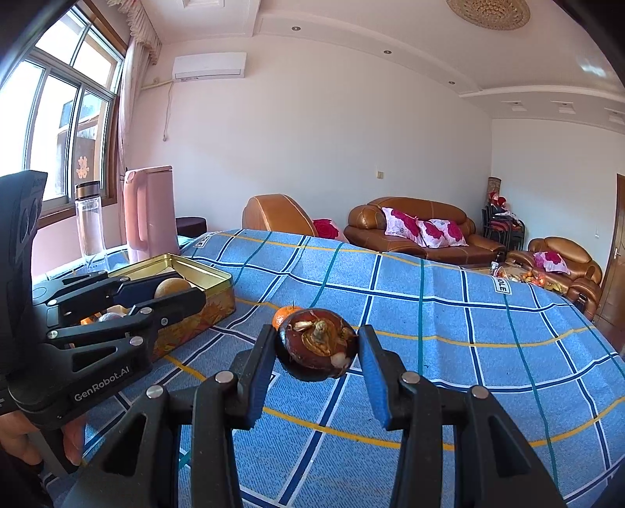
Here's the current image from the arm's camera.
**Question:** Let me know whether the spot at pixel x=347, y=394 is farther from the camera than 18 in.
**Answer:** No.

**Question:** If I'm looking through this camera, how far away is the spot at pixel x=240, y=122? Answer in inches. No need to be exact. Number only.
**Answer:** 82

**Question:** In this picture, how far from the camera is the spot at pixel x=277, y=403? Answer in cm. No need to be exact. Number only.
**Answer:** 19

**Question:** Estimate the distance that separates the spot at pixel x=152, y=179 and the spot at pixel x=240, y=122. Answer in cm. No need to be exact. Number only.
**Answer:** 221

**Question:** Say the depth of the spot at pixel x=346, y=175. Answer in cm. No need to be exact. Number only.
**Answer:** 264

